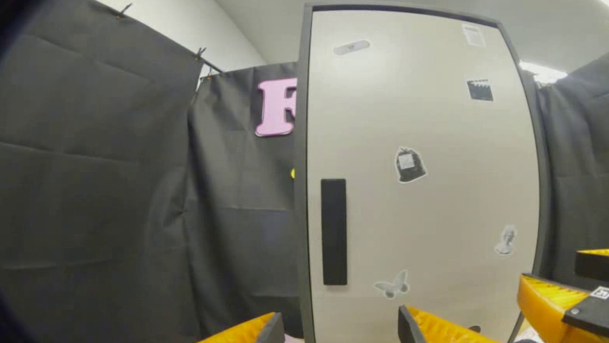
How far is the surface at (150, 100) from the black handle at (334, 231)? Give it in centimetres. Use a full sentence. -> The actual distance between the surface at (150, 100) and the black handle at (334, 231) is close to 101.5 cm.
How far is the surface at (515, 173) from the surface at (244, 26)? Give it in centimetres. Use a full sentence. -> The actual distance between the surface at (515, 173) and the surface at (244, 26) is close to 289.9 cm.
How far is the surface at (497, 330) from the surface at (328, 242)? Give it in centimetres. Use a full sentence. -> The actual distance between the surface at (497, 330) and the surface at (328, 242) is close to 35.0 cm.
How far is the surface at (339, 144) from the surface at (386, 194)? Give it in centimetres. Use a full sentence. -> The actual distance between the surface at (339, 144) and the surface at (386, 194) is close to 9.5 cm.
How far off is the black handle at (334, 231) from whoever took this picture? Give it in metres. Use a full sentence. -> Relative to the camera, the black handle at (334, 231) sits at a depth of 0.308 m.
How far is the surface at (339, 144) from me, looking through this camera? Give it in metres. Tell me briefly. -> The depth of the surface at (339, 144) is 0.323 m.
